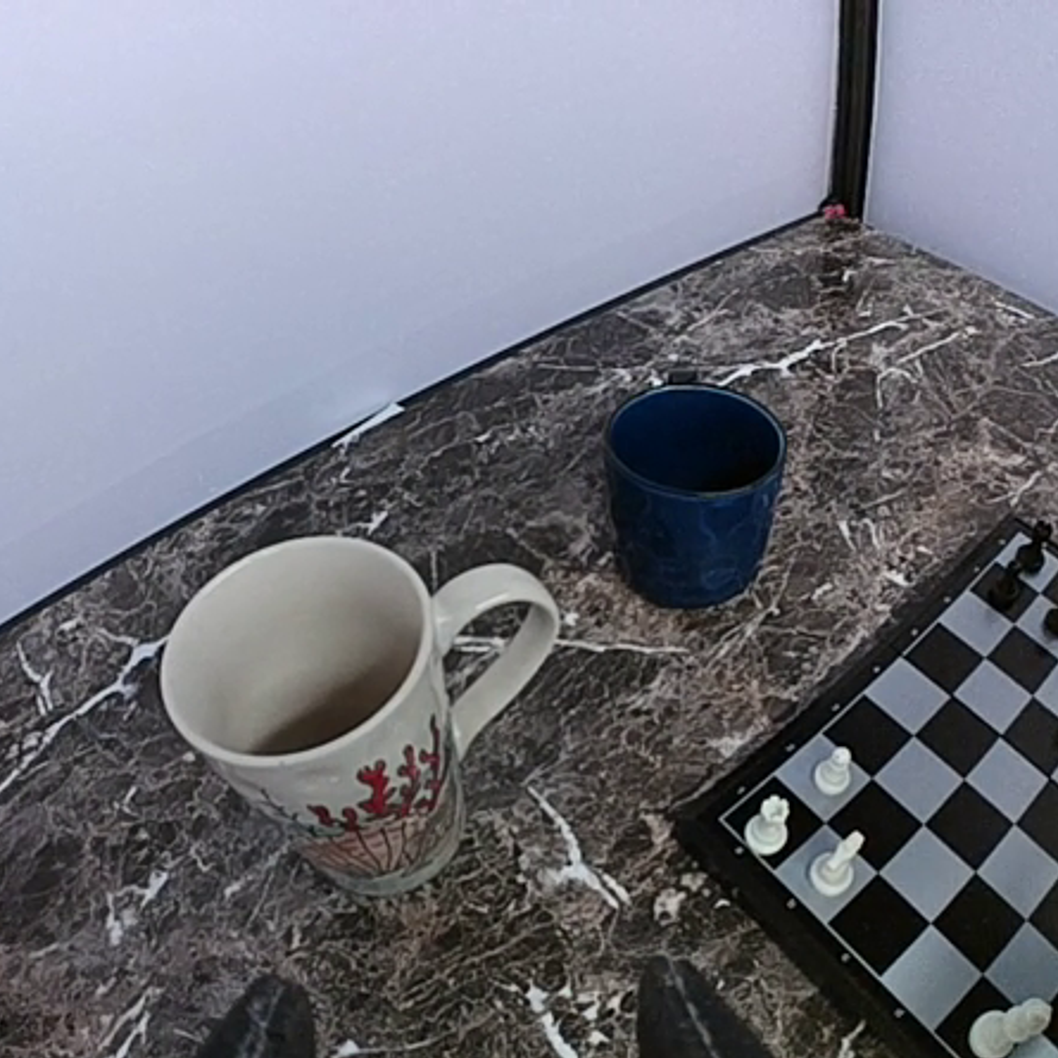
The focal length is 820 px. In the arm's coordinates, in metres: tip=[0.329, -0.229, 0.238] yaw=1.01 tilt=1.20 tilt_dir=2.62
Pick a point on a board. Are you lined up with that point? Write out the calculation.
Board: pixel (961, 921)
Going straight down, the gripper lands: below the picture
Offset right in the picture ~ 0.171 m
Offset up in the picture ~ 0.057 m
Picture right, in the arm's axes = (cos(yaw), sin(yaw)) = (cos(1.01), sin(1.01)) = (0.532, 0.847)
Picture up, in the arm's axes = (-sin(yaw), cos(yaw)) = (-0.847, 0.532)
Move = offset right * picture right + offset up * picture up = 0.171 * (0.532, 0.847) + 0.057 * (-0.847, 0.532) = (0.043, 0.175) m
Target = tip + move = (0.329, -0.229) + (0.043, 0.175) = (0.372, -0.054) m
Distance to move = sqrt(0.043**2 + 0.175**2) = 0.180 m
Lined up (within 0.02 m)? 0.180 >= 0.02, so no
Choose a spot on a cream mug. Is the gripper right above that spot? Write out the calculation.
Cream mug: pixel (300, 664)
Going straight down, the gripper lands: below the picture
Offset right in the picture ~ -0.083 m
Offset up in the picture ~ 0.170 m
Picture right, in the arm's axes = (cos(yaw), sin(yaw)) = (cos(1.01), sin(1.01)) = (0.532, 0.847)
Picture up, in the arm's axes = (-sin(yaw), cos(yaw)) = (-0.847, 0.532)
Move = offset right * picture right + offset up * picture up = -0.083 * (0.532, 0.847) + 0.170 * (-0.847, 0.532) = (-0.188, 0.020) m
Target = tip + move = (0.329, -0.229) + (-0.188, 0.020) = (0.141, -0.209) m
Distance to move = sqrt((-0.188)**2 + 0.020**2) = 0.189 m
Lined up (within 0.02 m)? 0.189 >= 0.02, so no
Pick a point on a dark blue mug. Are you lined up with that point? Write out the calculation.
Dark blue mug: pixel (693, 450)
Going straight down, the gripper lands: below the picture
Offset right in the picture ~ 0.103 m
Offset up in the picture ~ 0.315 m
Picture right, in the arm's axes = (cos(yaw), sin(yaw)) = (cos(1.01), sin(1.01)) = (0.532, 0.847)
Picture up, in the arm's axes = (-sin(yaw), cos(yaw)) = (-0.847, 0.532)
Move = offset right * picture right + offset up * picture up = 0.103 * (0.532, 0.847) + 0.315 * (-0.847, 0.532) = (-0.212, 0.255) m
Target = tip + move = (0.329, -0.229) + (-0.212, 0.255) = (0.117, 0.026) m
Distance to move = sqrt((-0.212)**2 + 0.255**2) = 0.332 m
Lined up (within 0.02 m)? 0.332 >= 0.02, so no
